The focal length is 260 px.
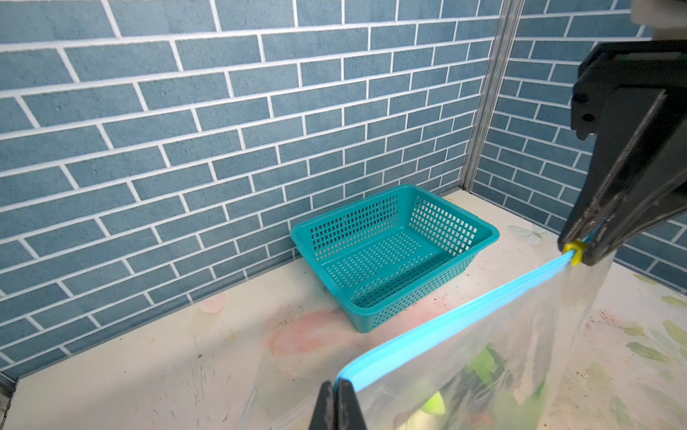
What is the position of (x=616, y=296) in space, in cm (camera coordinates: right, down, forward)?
(54.0, 15.2, 53.2)

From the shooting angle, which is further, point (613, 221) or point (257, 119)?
point (257, 119)

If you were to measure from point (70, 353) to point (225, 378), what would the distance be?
32.6 cm

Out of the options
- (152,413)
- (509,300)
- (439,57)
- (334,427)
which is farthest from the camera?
(439,57)

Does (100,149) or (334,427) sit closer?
(334,427)

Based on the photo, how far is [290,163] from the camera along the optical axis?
21.79 inches

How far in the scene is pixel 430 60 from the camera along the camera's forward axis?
65.7 cm

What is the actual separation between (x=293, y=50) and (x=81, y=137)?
0.34 m

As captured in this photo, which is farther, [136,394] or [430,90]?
[430,90]

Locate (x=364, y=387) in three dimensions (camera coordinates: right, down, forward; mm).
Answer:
(7, 53, 82)

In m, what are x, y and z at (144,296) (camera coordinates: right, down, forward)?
(-0.393, 0.150, 0.493)

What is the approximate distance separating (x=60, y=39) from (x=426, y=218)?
0.67 metres

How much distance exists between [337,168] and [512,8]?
57.4 cm

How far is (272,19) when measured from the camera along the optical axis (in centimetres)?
43.6

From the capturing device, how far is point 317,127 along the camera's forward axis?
55.6 cm

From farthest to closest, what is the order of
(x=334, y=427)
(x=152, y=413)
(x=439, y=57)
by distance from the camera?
(x=439, y=57) > (x=152, y=413) > (x=334, y=427)

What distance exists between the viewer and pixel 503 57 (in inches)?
29.85

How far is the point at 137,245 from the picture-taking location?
1.481 feet

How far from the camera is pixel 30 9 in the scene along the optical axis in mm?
301

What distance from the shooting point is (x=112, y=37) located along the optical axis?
34.4 centimetres

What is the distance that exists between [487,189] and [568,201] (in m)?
0.21

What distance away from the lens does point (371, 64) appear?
57.0 centimetres

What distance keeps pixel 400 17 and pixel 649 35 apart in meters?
0.47
